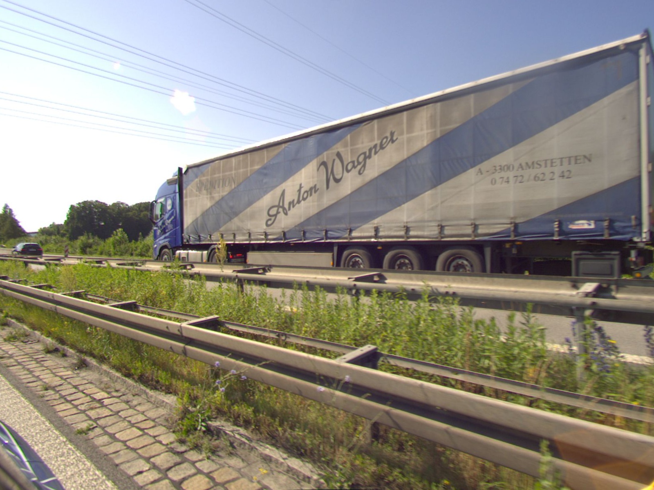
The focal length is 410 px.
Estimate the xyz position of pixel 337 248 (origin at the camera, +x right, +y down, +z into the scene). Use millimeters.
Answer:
(279, 73, 10632)

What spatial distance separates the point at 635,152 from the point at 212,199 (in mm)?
11996

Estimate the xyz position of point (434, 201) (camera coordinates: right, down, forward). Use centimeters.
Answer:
(216, -84, 810)

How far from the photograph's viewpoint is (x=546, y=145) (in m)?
6.71

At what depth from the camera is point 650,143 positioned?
5.81 m

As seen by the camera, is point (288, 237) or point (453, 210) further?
point (288, 237)

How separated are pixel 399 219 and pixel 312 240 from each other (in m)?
2.64

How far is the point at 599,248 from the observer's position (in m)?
6.36

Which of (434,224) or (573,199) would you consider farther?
(434,224)

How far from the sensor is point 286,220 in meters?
11.1

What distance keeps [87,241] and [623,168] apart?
213 ft

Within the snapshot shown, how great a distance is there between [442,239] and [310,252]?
4.27 meters

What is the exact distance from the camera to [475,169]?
756 cm

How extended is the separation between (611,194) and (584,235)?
699 mm

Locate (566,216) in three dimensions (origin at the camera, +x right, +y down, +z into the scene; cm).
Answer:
(389, -46, 650)

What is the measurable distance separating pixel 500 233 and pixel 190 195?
437 inches

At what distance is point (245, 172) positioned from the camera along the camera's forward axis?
12.3 metres

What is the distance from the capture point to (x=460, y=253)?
7838 mm

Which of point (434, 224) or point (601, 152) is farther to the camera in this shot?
point (434, 224)

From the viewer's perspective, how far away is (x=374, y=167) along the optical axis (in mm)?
9154

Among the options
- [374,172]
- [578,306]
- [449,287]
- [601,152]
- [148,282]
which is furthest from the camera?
[374,172]

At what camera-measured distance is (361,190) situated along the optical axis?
9412mm

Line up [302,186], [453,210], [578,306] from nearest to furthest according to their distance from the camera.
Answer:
[578,306]
[453,210]
[302,186]
